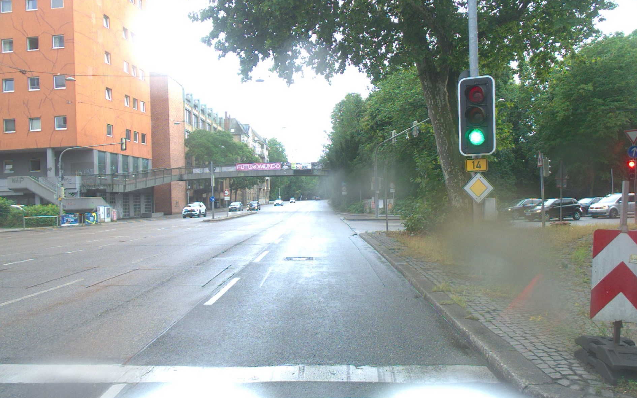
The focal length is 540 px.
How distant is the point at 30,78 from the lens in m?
56.2

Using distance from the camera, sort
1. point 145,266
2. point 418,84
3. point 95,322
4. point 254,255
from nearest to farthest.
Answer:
point 95,322 < point 145,266 < point 254,255 < point 418,84

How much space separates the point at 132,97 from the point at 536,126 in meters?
50.2

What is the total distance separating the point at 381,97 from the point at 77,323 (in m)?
54.5

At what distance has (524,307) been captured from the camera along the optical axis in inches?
283

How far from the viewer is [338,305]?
7.96m

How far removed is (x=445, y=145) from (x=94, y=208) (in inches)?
1609

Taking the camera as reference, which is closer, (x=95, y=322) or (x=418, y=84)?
(x=95, y=322)

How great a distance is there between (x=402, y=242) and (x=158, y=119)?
66614mm

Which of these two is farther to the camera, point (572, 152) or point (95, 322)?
point (572, 152)

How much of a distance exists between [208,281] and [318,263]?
353 cm

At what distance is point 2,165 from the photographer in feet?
197

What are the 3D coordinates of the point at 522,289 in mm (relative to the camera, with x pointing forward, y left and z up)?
(8449, -3184, -1347)

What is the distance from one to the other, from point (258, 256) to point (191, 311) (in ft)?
25.0

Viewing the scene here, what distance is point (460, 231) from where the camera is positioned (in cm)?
2105

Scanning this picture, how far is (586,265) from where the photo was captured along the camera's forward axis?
1197cm

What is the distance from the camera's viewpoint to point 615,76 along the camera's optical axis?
55.1 m

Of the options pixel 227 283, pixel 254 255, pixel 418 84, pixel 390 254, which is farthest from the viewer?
pixel 418 84

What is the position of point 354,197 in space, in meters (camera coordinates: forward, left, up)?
(64.40, -4.23, 0.17)

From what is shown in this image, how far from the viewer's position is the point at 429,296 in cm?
857

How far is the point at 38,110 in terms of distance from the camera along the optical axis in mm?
55975

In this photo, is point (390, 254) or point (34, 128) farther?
point (34, 128)

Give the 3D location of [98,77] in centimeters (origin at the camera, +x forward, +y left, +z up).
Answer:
(5959, 2406, 1261)
